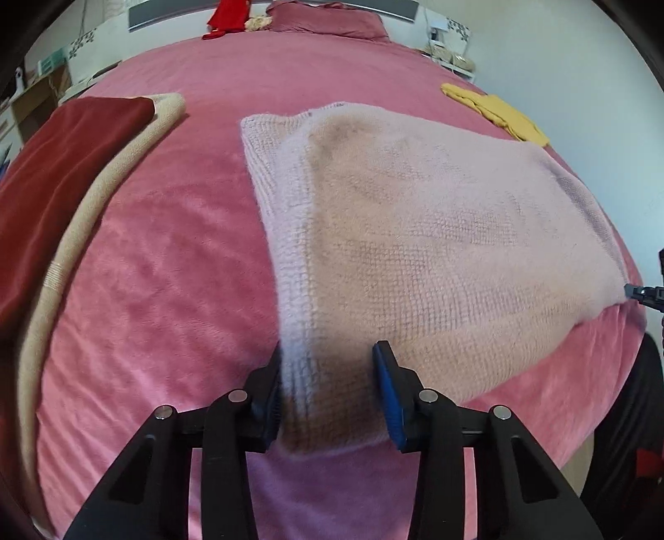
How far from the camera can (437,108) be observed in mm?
324

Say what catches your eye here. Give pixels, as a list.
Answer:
- beige knit [83,216]

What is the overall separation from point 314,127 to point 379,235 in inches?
4.00

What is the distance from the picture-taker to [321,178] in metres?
0.148

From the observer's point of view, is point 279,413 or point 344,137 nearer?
point 279,413

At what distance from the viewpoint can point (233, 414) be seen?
0.064 meters

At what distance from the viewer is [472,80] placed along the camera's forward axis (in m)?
1.325

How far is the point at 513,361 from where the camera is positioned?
120mm

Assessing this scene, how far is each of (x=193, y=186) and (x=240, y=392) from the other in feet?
0.486

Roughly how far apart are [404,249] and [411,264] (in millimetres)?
10

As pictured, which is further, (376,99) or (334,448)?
(376,99)

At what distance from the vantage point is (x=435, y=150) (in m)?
0.210

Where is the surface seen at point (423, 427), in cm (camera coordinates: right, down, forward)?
(2.7, 4.3, 6.3)

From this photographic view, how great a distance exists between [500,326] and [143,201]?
24.4 cm

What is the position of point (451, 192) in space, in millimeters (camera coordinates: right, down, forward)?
(93, -67, 174)

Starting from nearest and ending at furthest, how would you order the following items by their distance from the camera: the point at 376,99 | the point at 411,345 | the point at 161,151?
the point at 411,345 < the point at 161,151 < the point at 376,99

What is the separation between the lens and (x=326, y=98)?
265mm

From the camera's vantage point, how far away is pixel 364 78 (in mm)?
343
